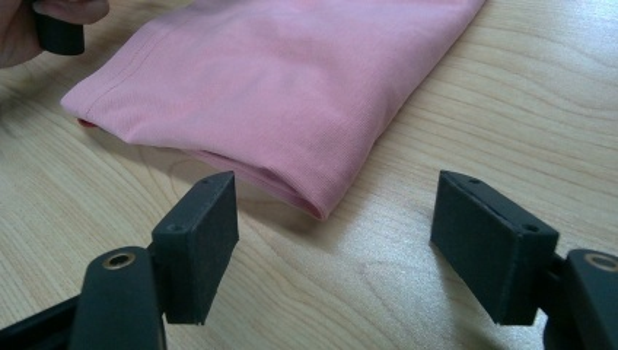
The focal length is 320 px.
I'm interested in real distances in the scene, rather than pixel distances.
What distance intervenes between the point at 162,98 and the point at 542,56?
0.17 metres

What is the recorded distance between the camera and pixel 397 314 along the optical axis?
0.10 meters

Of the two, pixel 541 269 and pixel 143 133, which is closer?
pixel 541 269

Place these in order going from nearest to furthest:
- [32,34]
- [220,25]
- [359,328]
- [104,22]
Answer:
[359,328]
[220,25]
[32,34]
[104,22]

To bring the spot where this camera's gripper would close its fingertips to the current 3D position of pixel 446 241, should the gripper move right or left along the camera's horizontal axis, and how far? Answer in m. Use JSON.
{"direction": "right", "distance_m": 0.031}

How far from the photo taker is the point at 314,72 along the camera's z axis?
0.416 ft

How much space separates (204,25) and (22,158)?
129mm

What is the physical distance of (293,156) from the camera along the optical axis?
10.8cm

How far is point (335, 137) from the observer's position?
0.11 meters

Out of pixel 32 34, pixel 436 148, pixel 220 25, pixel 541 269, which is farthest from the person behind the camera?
pixel 32 34

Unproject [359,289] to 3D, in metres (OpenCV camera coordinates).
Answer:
(0.017, 0.038, 0.104)

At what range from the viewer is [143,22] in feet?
0.78

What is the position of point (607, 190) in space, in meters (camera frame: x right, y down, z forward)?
(0.098, 0.005, 0.103)

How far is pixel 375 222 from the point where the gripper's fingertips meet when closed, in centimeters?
1.9

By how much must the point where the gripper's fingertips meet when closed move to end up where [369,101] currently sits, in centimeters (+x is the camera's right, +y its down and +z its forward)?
(1.4, -3.4, 0.4)

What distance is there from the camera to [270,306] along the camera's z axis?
0.351 feet

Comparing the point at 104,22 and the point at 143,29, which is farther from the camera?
the point at 104,22

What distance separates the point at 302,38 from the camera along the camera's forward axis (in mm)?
139

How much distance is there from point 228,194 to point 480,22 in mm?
151

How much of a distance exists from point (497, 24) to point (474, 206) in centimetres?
12.5

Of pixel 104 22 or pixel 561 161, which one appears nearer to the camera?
pixel 561 161

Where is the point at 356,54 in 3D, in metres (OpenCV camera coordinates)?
(0.019, -0.047, 0.125)

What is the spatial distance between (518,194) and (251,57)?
12.2cm

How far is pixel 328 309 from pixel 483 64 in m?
0.12

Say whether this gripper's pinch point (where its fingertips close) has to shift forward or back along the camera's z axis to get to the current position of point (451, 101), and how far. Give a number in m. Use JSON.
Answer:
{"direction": "forward", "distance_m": 0.023}

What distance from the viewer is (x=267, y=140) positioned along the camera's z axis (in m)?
0.11

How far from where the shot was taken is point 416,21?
139 mm
